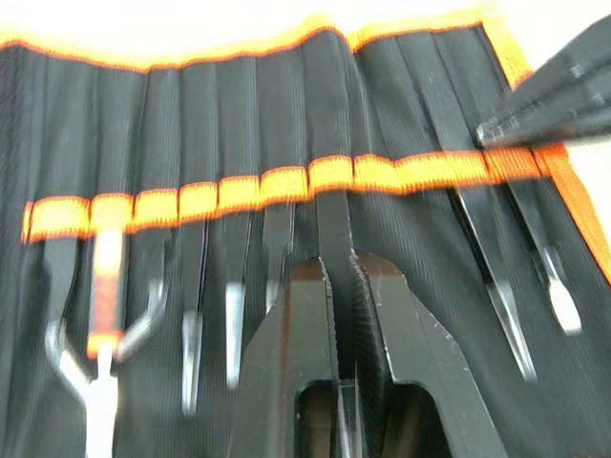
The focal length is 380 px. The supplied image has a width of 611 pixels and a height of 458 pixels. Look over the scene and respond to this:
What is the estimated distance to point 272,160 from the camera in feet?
0.409

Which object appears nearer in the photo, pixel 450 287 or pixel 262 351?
pixel 262 351

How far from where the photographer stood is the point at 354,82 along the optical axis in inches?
5.23

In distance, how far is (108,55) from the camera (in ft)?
0.454

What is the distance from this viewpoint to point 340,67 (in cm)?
13.3

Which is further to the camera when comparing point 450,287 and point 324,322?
point 450,287

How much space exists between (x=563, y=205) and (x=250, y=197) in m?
0.097

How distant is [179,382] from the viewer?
0.104 metres

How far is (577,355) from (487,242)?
3.8 cm

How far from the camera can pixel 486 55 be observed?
0.138 meters

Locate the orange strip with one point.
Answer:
(286, 182)

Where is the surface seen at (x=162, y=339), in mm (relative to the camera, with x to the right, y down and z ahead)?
(-41, 32, 108)

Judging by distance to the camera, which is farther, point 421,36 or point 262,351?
point 421,36

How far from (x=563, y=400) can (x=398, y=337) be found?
7.1cm

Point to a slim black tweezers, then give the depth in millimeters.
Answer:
[333, 218], 108 millimeters

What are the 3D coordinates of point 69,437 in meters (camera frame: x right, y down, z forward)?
(-0.063, 0.056, 0.100)

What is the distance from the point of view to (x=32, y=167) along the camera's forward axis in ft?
0.403

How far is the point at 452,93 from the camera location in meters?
0.132

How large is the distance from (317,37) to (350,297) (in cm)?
9.9
